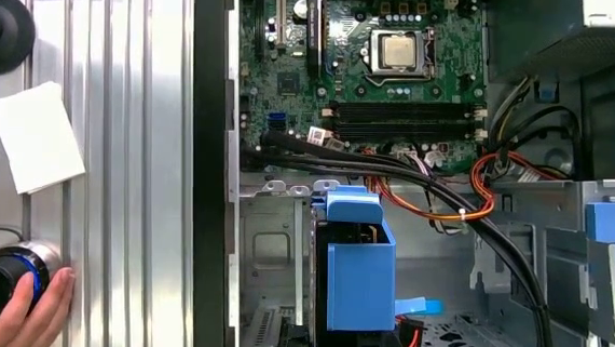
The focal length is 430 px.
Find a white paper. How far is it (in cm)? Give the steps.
Location: (31, 120)
Endpoints: (23, 91), (53, 184)
Size in pixels = √((53 - 23)² + (184 - 91)²) = 98 px
Physical size ≈ 9.7 cm
Distance from the camera = focal length · physical size / size in pixels = 430 · 9.7 / 98 = 42.6 cm
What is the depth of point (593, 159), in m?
0.42
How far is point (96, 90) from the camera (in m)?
0.43
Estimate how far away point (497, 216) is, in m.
0.40
